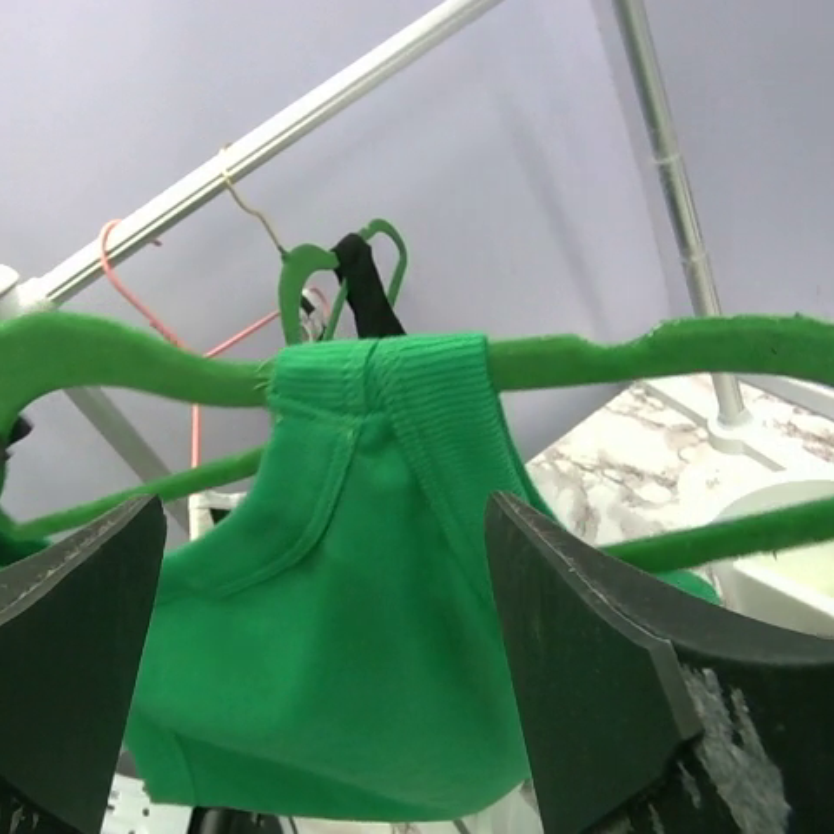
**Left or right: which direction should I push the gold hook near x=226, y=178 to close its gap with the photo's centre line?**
right

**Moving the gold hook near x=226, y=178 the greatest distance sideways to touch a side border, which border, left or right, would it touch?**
right

